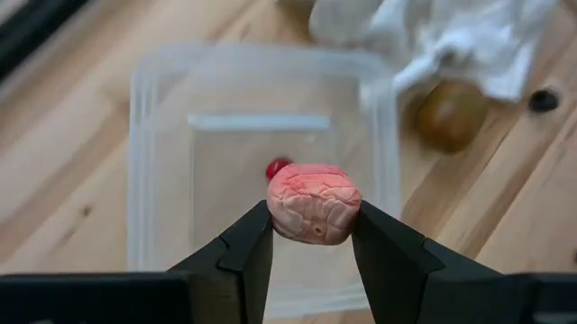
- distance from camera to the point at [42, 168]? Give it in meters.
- roughly 0.234 m
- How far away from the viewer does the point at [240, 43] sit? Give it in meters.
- roughly 0.266 m
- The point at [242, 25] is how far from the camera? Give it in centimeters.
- roughly 26.8 cm
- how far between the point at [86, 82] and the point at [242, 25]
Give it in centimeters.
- roughly 14.1 cm
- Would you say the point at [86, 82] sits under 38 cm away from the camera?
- yes
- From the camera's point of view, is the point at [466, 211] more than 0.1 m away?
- yes
